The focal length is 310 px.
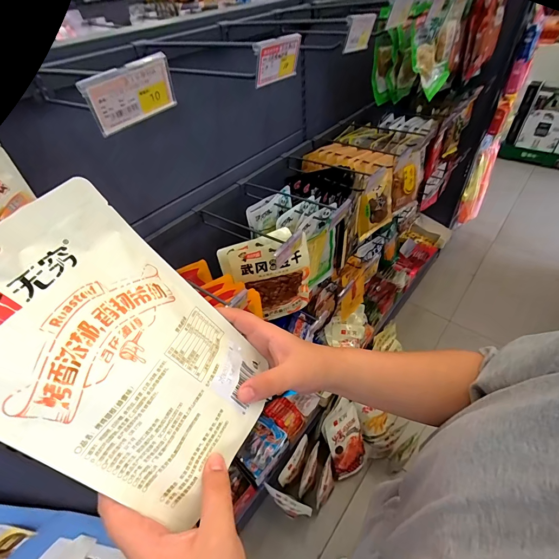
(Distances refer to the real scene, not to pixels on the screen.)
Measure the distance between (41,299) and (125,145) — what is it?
451mm

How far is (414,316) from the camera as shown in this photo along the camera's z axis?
1.685 metres

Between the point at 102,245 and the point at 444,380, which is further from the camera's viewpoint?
the point at 444,380

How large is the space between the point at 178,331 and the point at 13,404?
0.112 meters

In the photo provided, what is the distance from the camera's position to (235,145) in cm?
72.6

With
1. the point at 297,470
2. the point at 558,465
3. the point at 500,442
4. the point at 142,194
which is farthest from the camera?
the point at 297,470

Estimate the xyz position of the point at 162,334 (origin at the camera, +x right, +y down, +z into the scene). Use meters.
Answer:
(-0.095, 0.045, 0.253)

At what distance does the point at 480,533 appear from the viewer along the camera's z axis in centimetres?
20.9

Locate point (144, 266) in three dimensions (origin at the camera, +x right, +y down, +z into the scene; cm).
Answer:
(-11.8, -1.1, 27.3)

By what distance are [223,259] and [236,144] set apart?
0.938 feet

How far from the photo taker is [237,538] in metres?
0.218

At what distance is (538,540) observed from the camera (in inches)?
7.20

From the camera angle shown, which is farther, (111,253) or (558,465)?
(111,253)

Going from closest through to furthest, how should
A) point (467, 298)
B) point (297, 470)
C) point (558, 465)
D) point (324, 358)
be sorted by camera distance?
point (558, 465)
point (324, 358)
point (297, 470)
point (467, 298)

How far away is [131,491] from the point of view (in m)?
0.221

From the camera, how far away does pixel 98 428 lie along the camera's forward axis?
21.6 centimetres

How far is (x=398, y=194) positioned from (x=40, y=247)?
101.0 cm

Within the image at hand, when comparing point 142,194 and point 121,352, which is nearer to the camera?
point 121,352

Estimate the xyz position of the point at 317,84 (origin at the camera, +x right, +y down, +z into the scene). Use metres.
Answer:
(0.108, -0.561, 0.898)

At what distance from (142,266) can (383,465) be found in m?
1.236

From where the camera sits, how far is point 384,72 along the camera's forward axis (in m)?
0.819

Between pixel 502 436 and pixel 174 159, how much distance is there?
2.228 ft

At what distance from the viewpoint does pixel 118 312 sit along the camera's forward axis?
0.791 feet
